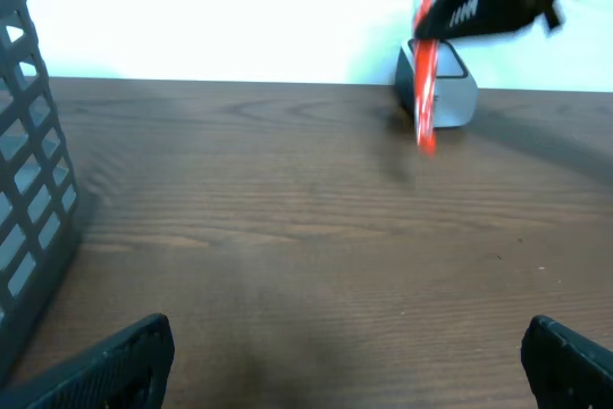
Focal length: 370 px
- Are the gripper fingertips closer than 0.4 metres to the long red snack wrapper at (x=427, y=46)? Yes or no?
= yes
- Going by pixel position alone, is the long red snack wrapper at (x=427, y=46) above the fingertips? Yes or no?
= yes
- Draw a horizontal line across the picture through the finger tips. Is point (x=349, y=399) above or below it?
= below
